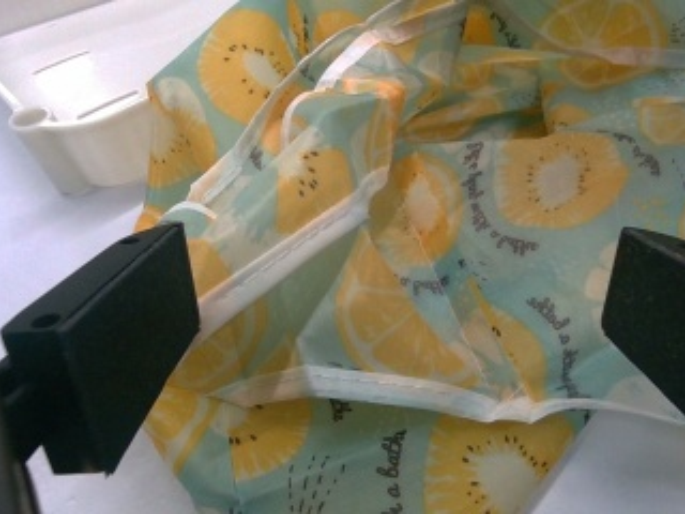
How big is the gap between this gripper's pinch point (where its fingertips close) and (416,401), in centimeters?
3.5

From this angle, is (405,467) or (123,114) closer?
(405,467)

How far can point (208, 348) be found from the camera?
9.9 centimetres

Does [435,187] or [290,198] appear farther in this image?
[435,187]

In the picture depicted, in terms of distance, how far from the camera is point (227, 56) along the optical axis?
0.584 ft

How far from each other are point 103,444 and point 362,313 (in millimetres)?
69

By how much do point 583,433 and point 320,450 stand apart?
8.3 cm

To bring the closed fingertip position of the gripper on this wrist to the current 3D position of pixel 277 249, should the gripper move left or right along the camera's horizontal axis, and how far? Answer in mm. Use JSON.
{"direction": "left", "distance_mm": 32}

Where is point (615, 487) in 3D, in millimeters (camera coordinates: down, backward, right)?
(67, -130, 79)

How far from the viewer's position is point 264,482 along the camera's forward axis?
0.114m

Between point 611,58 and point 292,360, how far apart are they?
18.3 cm

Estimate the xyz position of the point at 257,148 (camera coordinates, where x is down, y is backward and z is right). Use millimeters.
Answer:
(-36, -158, -28)

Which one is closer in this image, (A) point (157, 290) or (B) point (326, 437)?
(A) point (157, 290)

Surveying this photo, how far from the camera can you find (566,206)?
0.156m

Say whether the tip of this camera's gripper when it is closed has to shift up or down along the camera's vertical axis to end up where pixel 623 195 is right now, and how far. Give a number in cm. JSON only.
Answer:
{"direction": "up", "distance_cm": 2.3}

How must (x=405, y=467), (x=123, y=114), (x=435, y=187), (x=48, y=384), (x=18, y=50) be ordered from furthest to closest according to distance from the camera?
1. (x=18, y=50)
2. (x=123, y=114)
3. (x=435, y=187)
4. (x=405, y=467)
5. (x=48, y=384)

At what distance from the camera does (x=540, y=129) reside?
191 millimetres

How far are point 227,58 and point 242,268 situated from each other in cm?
11.0

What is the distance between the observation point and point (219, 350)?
0.329 feet

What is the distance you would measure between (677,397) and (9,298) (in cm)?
21.9

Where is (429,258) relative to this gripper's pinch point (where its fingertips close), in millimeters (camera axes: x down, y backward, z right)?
(-2, -37, 12)

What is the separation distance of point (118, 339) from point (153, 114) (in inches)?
5.55

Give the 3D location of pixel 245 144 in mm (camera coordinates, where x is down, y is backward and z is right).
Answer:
(-38, -160, -33)

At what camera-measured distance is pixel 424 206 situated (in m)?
0.157

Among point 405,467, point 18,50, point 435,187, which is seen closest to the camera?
point 405,467

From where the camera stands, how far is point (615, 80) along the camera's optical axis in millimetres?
188

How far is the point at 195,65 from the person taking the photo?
0.175m
